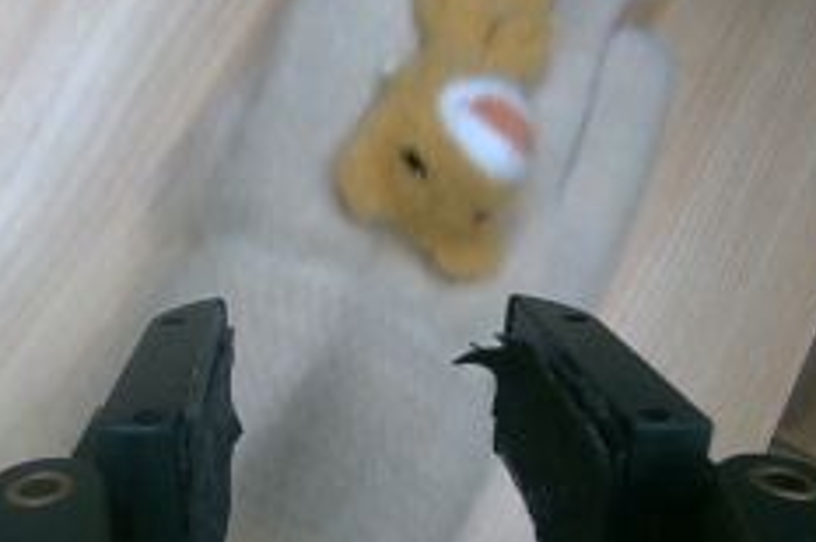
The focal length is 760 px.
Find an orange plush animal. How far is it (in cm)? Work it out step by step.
Position in the image: (436, 155)
Endpoints: (389, 81), (530, 124)
Span in pixels = √((530 - 389)² + (124 - 81)²) = 147 px
Actual span ≈ 2.8 cm
Distance = focal length · actual span / span in pixels = 760 · 2.8 / 147 = 14.5 cm
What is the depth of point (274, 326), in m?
0.152
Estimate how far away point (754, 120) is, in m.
0.217
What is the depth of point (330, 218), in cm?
15.5
